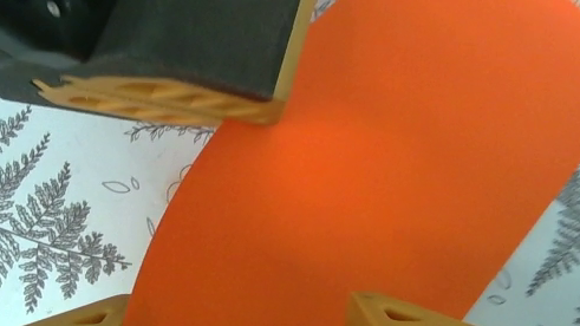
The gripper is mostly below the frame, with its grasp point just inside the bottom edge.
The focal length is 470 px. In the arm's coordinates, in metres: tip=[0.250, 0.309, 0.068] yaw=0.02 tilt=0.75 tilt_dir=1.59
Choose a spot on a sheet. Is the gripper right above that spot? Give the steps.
Sheet: at (395, 137)
Going straight down, the gripper lands at: (244, 310)
Error right in the picture ≈ 0.048 m
Error up in the picture ≈ 0.050 m
Picture right, in the arm's axes = (cos(yaw), sin(yaw)) = (cos(0.02), sin(0.02)) = (1.000, 0.020)
Picture up, in the arm's axes = (-sin(yaw), cos(yaw)) = (-0.020, 1.000)
Move = error right * picture right + error up * picture up = 0.048 * (1.000, 0.020) + 0.050 * (-0.020, 1.000) = (0.047, 0.051) m
Goal = tip + move = (0.250, 0.309) + (0.047, 0.051) = (0.297, 0.360) m
Length of the move = sqrt(0.047^2 + 0.051^2) = 0.069 m
Lined up (within 0.02 m)? 0.069 >= 0.02, so no
